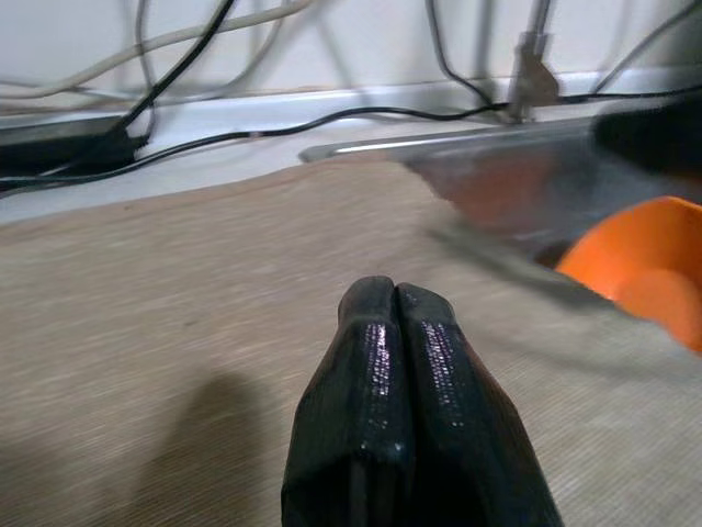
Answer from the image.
Looking at the point at (312, 183) and the point at (241, 505), what sits nearer the lens is the point at (241, 505).
The point at (626, 380) lies at roughly 173 mm from the camera.
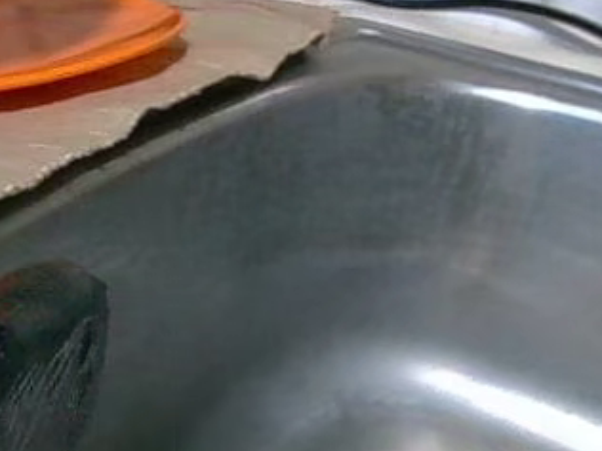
Looking at the point at (303, 360) and the point at (33, 413), what sits nearer the lens is the point at (33, 413).
The point at (197, 80) lies at roughly 260 mm from the camera.
